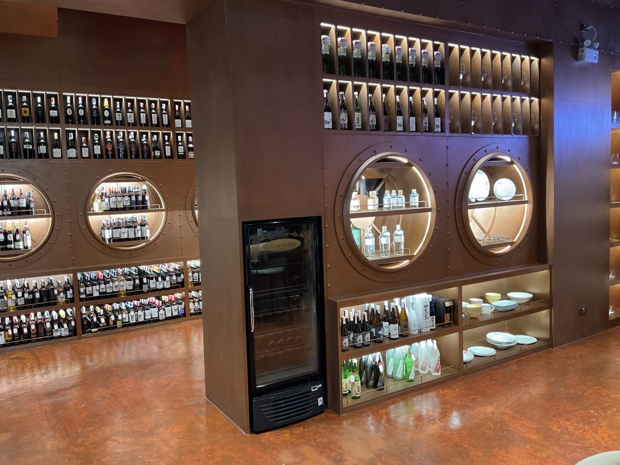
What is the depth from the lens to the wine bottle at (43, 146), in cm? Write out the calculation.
Opposite edges: (40, 131), (44, 158)
Real size across the line of sight: about 31.7 cm
Apparent size = sqrt((44 - 40)^2 + (158 - 131)^2) = 27 px
Focal length: about 500 px
Depth = focal length * real size / apparent size = 500 * 31.7 / 27 = 587.0 cm
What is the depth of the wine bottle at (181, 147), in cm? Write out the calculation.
Opposite edges: (180, 133), (181, 159)
Real size across the line of sight: about 33.5 cm
Apparent size = sqrt((181 - 180)^2 + (159 - 133)^2) = 26 px
Depth = focal length * real size / apparent size = 500 * 33.5 / 26 = 644.2 cm
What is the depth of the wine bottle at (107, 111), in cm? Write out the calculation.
Opposite edges: (107, 98), (107, 125)
Real size across the line of sight: about 33.4 cm
Apparent size = 125 - 98 = 27 px
Depth = focal length * real size / apparent size = 500 * 33.4 / 27 = 618.5 cm
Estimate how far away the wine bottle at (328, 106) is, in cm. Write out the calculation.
Opposite edges: (327, 90), (328, 129)
Real size across the line of sight: about 29.2 cm
Apparent size = sqrt((328 - 327)^2 + (129 - 90)^2) = 39 px
Depth = focal length * real size / apparent size = 500 * 29.2 / 39 = 374.4 cm
